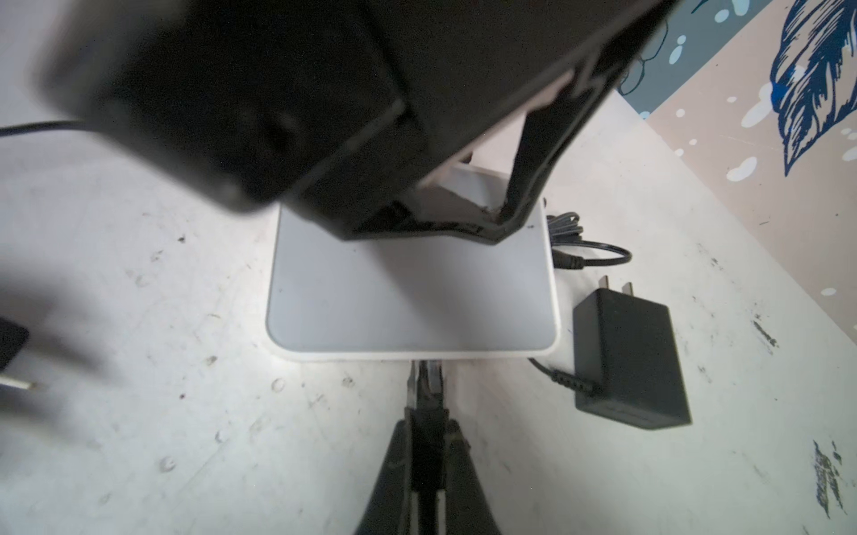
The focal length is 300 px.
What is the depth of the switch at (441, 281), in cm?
10.8
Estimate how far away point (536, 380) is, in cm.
13.5
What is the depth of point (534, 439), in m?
0.122
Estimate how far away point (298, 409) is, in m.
0.094
